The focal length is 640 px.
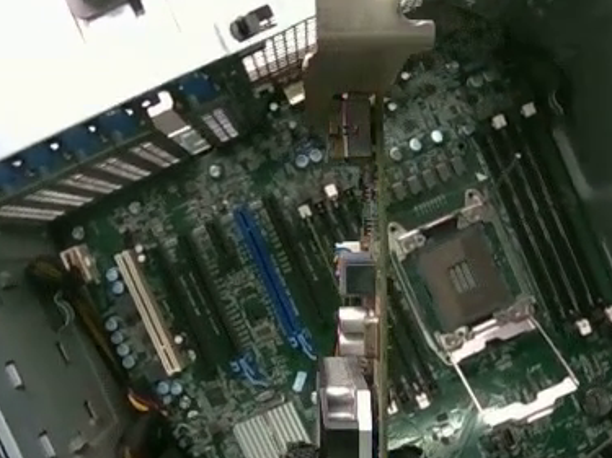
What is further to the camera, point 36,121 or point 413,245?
point 413,245

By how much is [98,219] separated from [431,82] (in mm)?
239

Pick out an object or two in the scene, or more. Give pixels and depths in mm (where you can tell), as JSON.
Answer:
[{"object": "gpu", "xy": [350, 365]}, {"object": "green motherboard", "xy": [206, 235], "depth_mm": 430}]

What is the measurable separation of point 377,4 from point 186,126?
0.231m

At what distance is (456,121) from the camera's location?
1.407 feet

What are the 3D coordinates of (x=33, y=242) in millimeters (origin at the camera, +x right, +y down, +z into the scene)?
(-169, 9, 401)

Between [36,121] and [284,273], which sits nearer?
[36,121]

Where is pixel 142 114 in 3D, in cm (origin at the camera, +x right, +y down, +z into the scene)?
(-8.0, -5.6, 32.3)

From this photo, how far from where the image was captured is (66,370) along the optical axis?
368mm

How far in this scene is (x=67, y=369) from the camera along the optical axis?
369mm

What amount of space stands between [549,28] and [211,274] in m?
0.255

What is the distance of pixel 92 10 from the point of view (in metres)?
0.448

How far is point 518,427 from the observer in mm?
423

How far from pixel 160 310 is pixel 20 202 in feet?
0.399

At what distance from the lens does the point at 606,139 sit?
0.360 meters

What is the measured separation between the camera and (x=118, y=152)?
334 mm

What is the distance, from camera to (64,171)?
0.328 metres

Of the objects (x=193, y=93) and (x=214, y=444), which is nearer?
(x=193, y=93)
